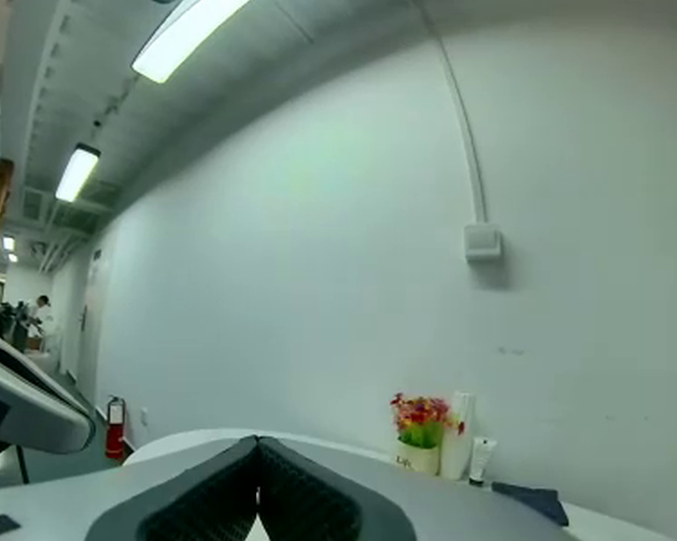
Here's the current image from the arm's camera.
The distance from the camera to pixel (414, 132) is 882 mm.
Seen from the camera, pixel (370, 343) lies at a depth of 785 mm.
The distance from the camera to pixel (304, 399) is 830 mm.
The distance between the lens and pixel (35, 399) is 65 mm.
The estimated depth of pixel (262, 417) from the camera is 883 mm.
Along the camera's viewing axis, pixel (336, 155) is 1016 mm out.
